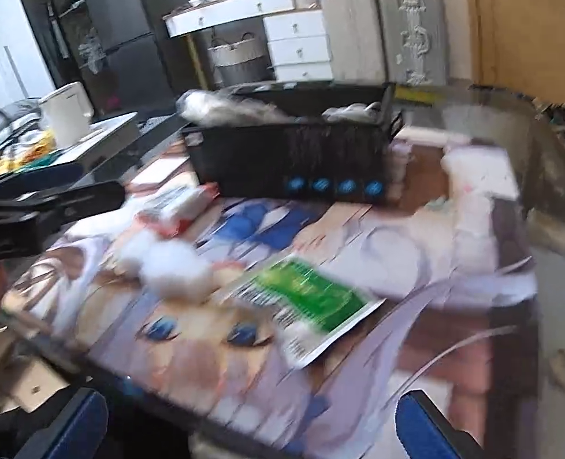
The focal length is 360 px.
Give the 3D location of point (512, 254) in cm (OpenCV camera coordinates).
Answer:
(17.2, 1.0, 22.4)

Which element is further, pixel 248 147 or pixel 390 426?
pixel 248 147

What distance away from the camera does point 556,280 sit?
200 millimetres

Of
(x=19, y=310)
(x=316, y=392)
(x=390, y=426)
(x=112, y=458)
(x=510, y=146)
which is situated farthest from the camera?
(x=510, y=146)

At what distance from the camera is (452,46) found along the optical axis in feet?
6.357

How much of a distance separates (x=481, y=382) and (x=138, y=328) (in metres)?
0.216

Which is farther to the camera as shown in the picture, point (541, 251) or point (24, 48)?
point (24, 48)

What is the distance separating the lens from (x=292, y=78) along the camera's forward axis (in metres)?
2.029

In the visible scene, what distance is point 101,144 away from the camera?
106.0 cm

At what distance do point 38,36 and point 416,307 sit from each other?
3482 millimetres

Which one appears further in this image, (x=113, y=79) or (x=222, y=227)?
(x=113, y=79)

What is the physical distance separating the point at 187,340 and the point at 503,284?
0.696 feet

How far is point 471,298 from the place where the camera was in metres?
0.200

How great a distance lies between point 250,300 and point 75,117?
4.024 ft

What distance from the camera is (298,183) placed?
30.0 cm

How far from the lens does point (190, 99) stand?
30.4cm

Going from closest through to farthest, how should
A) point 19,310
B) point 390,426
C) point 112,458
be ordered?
point 390,426 → point 112,458 → point 19,310

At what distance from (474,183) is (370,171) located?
0.121m

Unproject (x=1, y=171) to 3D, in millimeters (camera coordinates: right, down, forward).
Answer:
(-1093, -294, 1076)

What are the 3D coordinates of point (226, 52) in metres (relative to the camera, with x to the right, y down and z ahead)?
(-0.318, -1.125, 2.019)

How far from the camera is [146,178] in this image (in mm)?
423

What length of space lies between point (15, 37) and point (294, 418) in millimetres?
3728

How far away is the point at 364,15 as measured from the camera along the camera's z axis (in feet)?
5.324
